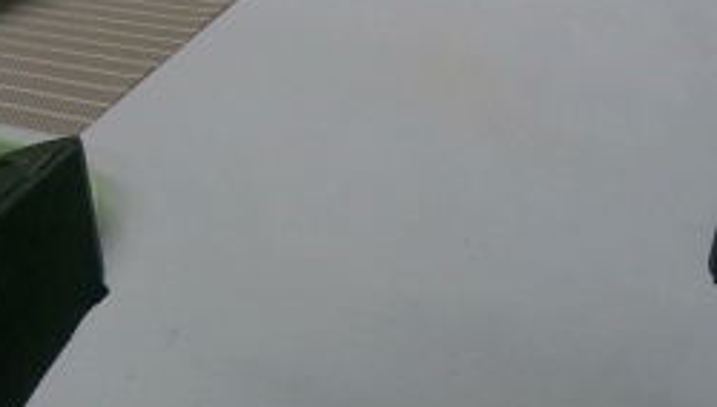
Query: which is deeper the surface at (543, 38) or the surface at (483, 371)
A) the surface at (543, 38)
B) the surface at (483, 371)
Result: A)
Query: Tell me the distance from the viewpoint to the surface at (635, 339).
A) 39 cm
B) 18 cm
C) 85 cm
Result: B)
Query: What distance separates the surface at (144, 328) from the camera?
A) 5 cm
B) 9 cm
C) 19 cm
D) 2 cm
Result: C)
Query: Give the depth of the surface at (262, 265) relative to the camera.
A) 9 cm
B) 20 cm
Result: B)
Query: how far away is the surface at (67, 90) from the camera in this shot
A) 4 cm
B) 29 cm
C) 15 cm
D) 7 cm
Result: B)
